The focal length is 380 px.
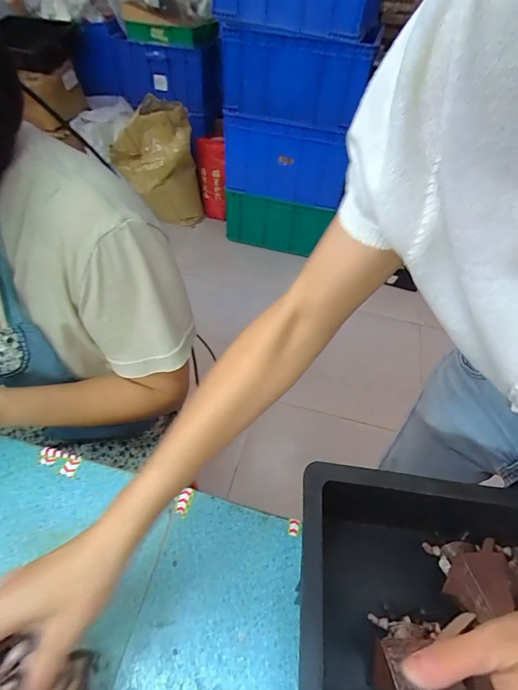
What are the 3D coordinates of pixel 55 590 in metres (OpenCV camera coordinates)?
(-0.133, 0.160, 0.245)

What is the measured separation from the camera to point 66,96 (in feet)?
5.262

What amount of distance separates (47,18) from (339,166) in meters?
1.380

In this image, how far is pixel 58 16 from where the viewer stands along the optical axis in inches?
59.86

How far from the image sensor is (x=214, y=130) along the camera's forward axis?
180.8 cm

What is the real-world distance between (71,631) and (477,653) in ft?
0.806

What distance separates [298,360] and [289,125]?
4.491 feet

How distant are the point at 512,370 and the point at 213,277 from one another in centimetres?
158.9

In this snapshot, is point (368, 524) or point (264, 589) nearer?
point (264, 589)

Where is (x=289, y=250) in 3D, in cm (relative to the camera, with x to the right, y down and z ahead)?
(16.5, -50.3, 200.2)

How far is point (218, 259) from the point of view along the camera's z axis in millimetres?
1815

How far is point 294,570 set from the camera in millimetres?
380

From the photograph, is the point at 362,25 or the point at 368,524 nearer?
the point at 368,524

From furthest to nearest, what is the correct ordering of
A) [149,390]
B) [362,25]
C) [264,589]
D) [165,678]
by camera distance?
[362,25] → [149,390] → [264,589] → [165,678]

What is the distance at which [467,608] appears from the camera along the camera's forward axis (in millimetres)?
328

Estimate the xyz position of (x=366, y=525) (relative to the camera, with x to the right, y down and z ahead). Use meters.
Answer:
(0.117, 0.198, 0.411)

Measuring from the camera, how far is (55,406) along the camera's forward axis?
0.453 m

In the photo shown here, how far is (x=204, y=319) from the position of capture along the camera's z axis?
5.755 feet

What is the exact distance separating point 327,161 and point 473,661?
160.2cm

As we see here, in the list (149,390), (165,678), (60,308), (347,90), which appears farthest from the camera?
(347,90)

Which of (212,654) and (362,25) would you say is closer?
(212,654)

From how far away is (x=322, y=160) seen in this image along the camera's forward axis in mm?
1514

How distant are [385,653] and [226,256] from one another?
169.6cm
